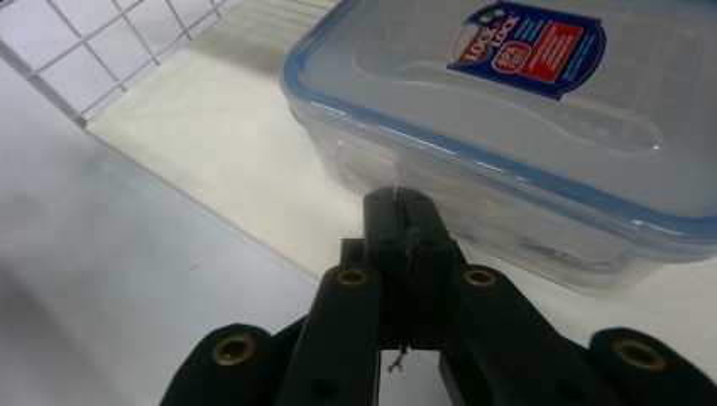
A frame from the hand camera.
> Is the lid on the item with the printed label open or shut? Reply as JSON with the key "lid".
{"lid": "shut"}
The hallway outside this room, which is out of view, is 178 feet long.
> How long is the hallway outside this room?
The hallway outside this room is 178 feet long.
> Depth to the red-and-blue label at (540, 54), please. Answer in centimeters. Roughly is fine.
9 centimetres.
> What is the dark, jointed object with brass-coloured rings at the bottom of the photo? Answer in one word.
Gripper
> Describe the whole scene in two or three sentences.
A clear plastic container with a blue-edged lid and a Lock & Lock label sits on a cream-coloured surface. A black gripper with brass-coloured rings at its joints reaches in from the bottom of the view. White wire mesh is visible at the upper left.
